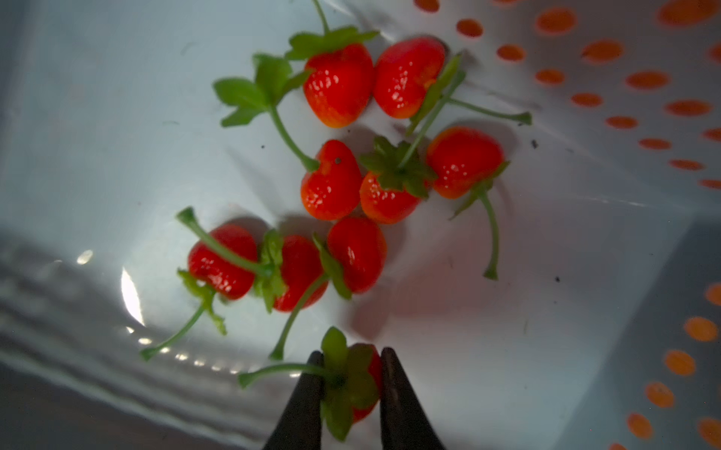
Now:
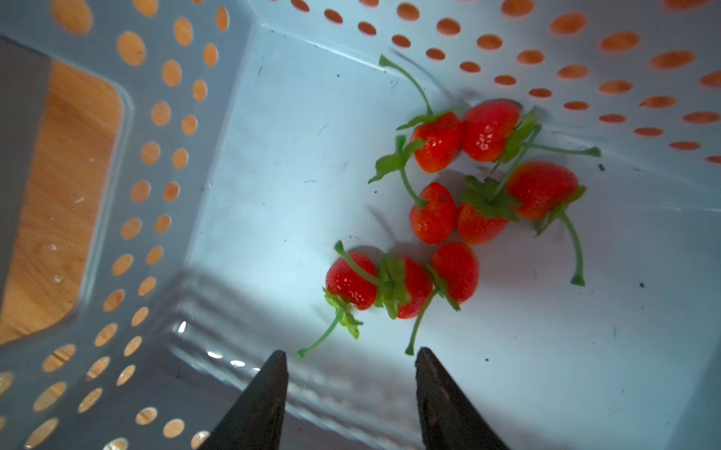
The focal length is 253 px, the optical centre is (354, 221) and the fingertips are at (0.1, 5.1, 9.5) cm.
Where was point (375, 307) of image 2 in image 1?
[250, 297]
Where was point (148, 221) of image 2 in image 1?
out of view
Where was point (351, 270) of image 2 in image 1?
[213, 251]
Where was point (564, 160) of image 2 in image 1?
[491, 127]
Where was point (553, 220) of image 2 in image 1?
[474, 201]
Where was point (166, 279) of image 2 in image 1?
out of view
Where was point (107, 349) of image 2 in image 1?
out of view
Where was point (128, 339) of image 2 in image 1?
out of view
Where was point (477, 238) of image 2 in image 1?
[384, 216]
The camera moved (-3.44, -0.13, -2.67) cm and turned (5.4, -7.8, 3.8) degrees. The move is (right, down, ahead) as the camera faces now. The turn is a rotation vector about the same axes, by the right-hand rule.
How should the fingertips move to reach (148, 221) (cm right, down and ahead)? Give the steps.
Match in image 1: out of view, so can't triangulate
Depth by eye ≈ 10.9 cm
Right of the camera = (x − centre x) × depth / focal length = (148 − 354) × 10.9 / 253 = -8.9 cm
Down from the camera = (y − centre y) × depth / focal length = (221 − 221) × 10.9 / 253 = 0.0 cm
Offset = (right, down, depth) − fingertips = (-8.9, 0.0, 10.9) − (0.1, 5.1, 9.5) = (-9.0, -5.1, 1.4) cm
Between the fingers? no
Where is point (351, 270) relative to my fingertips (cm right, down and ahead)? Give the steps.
Match in image 1: (213, 251)
Lens distortion: small
Without the rotation = (213, 251) rotated by (-5.4, 7.8, -3.8) degrees = (256, 281)
Shift in x = 256 − 351 = -95 px
Pixels from centre = 256 − 354 = -98 px
Depth = (focal length × move right − pixels from centre × move ahead) / shift = (253 × (-3.44) − (-98) × (-2.67)) / (-95) = (-870.32 − 261.66) / (-95) = -1131.98 / (-95) = 11.9 cm
Right of the camera = (x − centre x) × depth / focal length = (351 − 354) × 11.9 / 253 = -0.1 cm
Down from the camera = (y − centre y) × depth / focal length = (270 − 221) × 11.9 / 253 = 2.3 cm
Offset = (right, down, depth) − fingertips = (-0.1, 2.3, 11.9) − (0.1, 5.1, 9.5) = (-0.2, -2.8, 2.4) cm
Between the fingers? no
